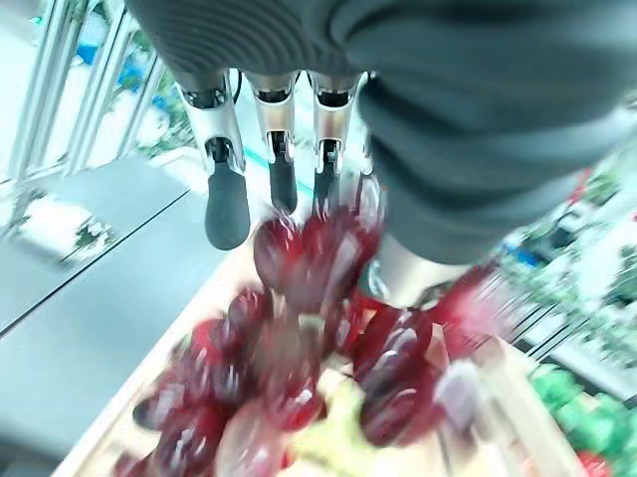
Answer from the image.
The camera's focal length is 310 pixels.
point column 200, row 30 z distance from camera (inches): 3
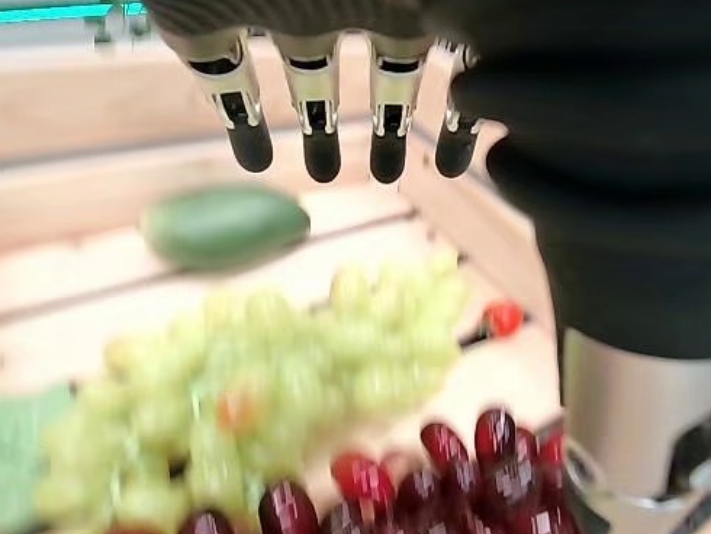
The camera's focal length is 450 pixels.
point column 617, row 346 z distance from camera (inches): 3
